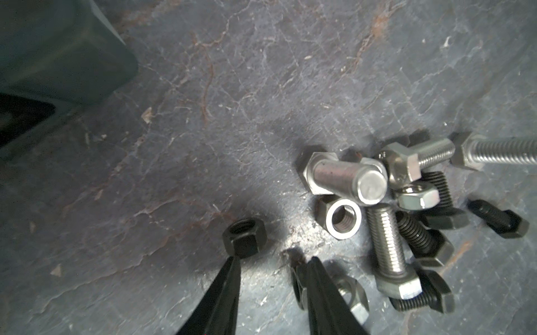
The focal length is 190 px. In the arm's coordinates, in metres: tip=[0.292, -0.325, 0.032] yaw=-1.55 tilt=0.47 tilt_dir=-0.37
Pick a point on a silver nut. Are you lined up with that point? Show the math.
Silver nut: pixel (352, 293)
Going straight down, the gripper lands at: (263, 248)
Gap right in the image ≈ 0.050 m
Gap up in the image ≈ -0.021 m
Image right, in the arm's axes = (cos(yaw), sin(yaw)) = (cos(-1.55), sin(-1.55)) = (0.021, -1.000)
Image up, in the arm's axes = (-sin(yaw), cos(yaw)) = (1.000, 0.021)
Move = gap right × image right + gap up × image up = 0.050 × (0.021, -1.000) + (-0.021) × (1.000, 0.021) = (-0.020, -0.050) m
Goal = tip + move = (0.292, -0.325) + (-0.020, -0.050) = (0.272, -0.375) m
Distance to move = √((-0.020)² + (-0.050)²) = 0.054 m
Lined up (within 0.02 m)? 0.054 ≥ 0.02, so no
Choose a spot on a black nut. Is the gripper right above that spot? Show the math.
Black nut: pixel (243, 238)
Going straight down, the gripper lands at: (263, 248)
Gap right in the image ≈ -0.013 m
Gap up in the image ≈ 0.014 m
Image right, in the arm's axes = (cos(yaw), sin(yaw)) = (cos(-1.55), sin(-1.55)) = (0.021, -1.000)
Image up, in the arm's axes = (-sin(yaw), cos(yaw)) = (1.000, 0.021)
Move = gap right × image right + gap up × image up = -0.013 × (0.021, -1.000) + 0.014 × (1.000, 0.021) = (0.014, 0.013) m
Goal = tip + move = (0.292, -0.325) + (0.014, 0.013) = (0.306, -0.312) m
Distance to move = √(0.014² + 0.013²) = 0.019 m
Lined up (within 0.02 m)? 0.019 < 0.02, so yes
